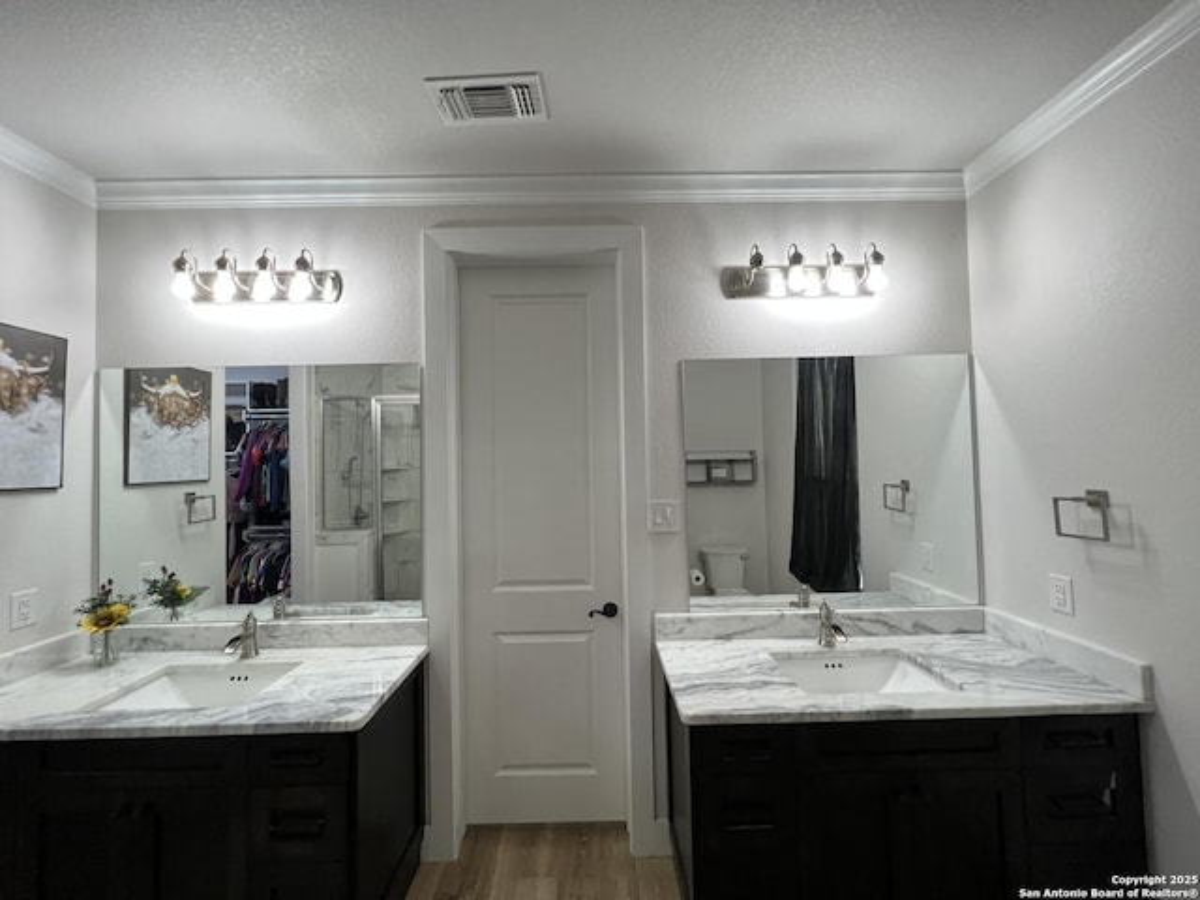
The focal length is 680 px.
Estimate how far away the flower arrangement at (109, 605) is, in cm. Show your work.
Edge pixels: (90, 632), (128, 594)
Actual span ≈ 18.2 cm
Span in the image = √((128 - 90)² + (632 - 594)²) = 54 px
Distance = focal length × actual span / span in the image = 680 × 18.2 / 54 = 229.2 cm
